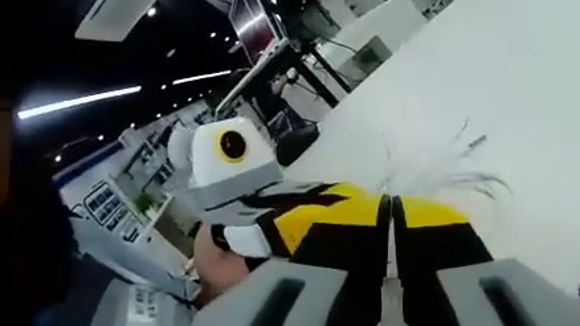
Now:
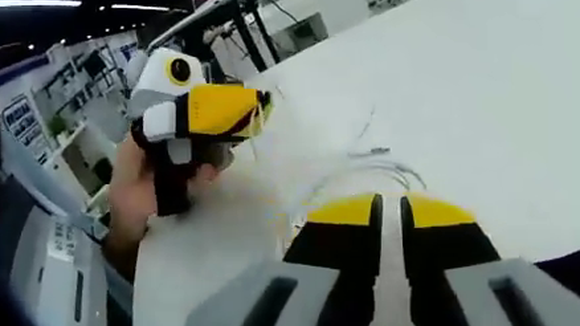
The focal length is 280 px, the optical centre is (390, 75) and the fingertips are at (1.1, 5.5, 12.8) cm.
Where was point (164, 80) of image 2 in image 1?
[217, 160]
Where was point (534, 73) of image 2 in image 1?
out of view
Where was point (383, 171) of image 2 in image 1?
[466, 183]
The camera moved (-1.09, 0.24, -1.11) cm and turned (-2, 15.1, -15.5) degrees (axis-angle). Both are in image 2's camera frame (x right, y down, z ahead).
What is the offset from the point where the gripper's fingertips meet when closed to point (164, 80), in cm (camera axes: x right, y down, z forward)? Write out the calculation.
Same point in image 1: (217, 160)
Lens distortion: too large to triangulate
Depth by eye ≈ 18.2 cm
Right of the camera ≈ -19.3 cm
Down from the camera ≈ 0.4 cm
Offset = (right, down, depth) − fingertips = (-19.3, 0.4, 18.2) − (1.1, 5.5, 12.8) = (-20.4, -5.1, 5.4) cm
Would the fingertips close on that exact spot? no
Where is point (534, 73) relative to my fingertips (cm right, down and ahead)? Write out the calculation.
Same point in image 1: out of view, so can't triangulate
Depth by eye ≈ 22.8 cm
Right of the camera ≈ 12.9 cm
Down from the camera ≈ -0.2 cm
Offset = (right, down, depth) − fingertips = (12.9, -0.2, 22.8) − (1.1, 5.5, 12.8) = (11.8, -5.7, 10.0) cm
Would the fingertips close on that exact spot? no
